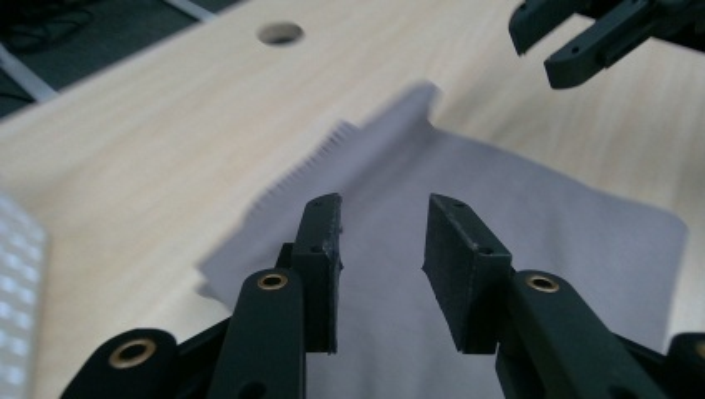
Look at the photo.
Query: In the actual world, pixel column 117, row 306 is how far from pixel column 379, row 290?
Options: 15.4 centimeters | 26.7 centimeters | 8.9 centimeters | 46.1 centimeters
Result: 15.4 centimeters
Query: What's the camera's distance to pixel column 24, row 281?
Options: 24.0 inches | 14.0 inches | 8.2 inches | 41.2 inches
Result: 8.2 inches
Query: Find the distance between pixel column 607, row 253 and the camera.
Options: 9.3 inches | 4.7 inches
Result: 9.3 inches
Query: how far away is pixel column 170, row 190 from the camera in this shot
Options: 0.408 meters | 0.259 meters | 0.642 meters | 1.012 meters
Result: 0.259 meters
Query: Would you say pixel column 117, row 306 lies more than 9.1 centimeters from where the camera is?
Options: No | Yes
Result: Yes
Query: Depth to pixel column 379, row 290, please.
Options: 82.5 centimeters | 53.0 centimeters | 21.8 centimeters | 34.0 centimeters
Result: 21.8 centimeters
